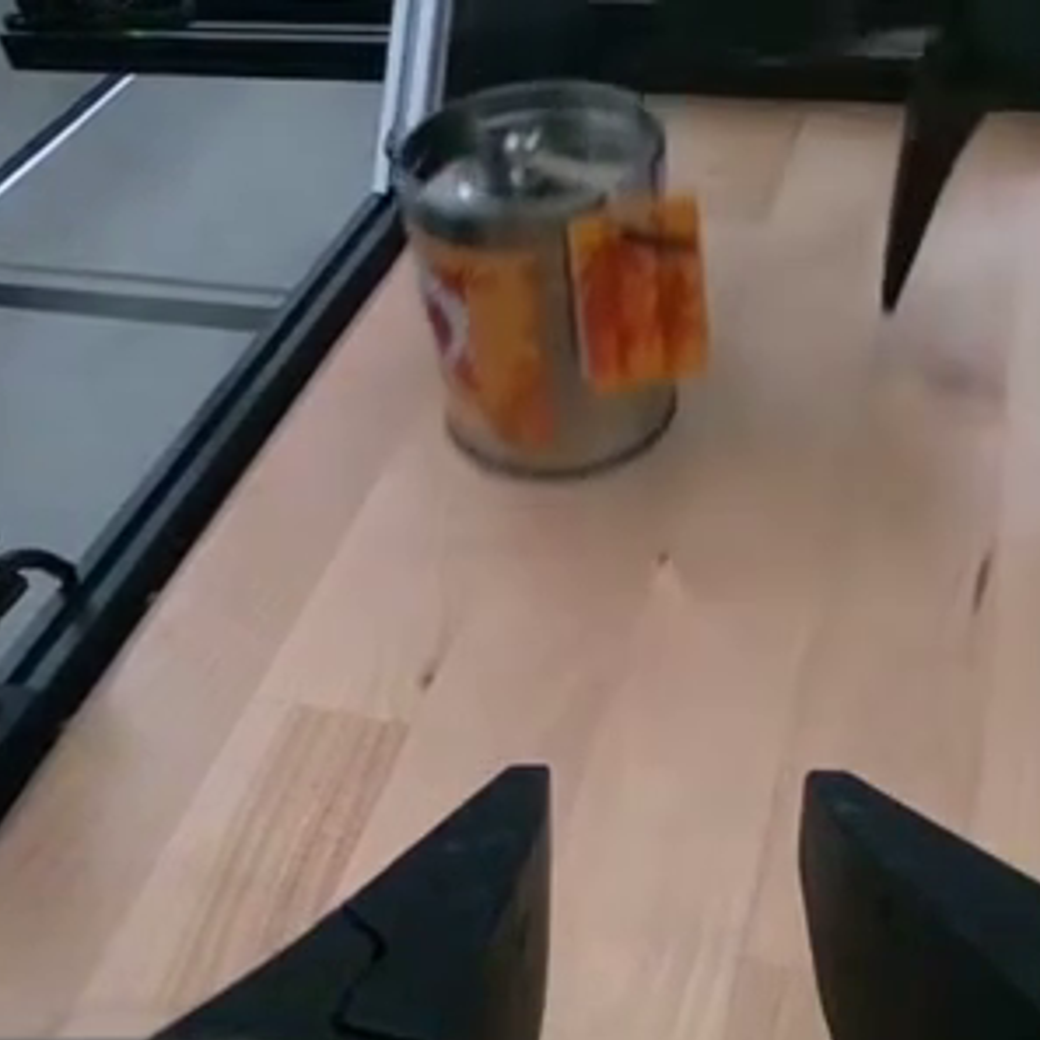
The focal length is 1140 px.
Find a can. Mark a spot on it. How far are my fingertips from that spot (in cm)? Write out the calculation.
Where the fingertips would meet: at (694, 820), depth ≈ 10.9 cm
Can: at (537, 152), depth ≈ 32.0 cm
Ahead = object depth − fingertip depth = 32.0 − 10.9 = 21.1 cm
Right of the fingertips ≈ -2.4 cm
Down from the fingertips ≈ -15.2 cm
Total distance = √(ahead² + right² + down²) = √(21.1² + (-2.4)² + (-15.2)²) = 26.1 cm
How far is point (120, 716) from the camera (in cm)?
30.6
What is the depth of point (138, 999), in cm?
25.0
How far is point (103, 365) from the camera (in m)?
1.825
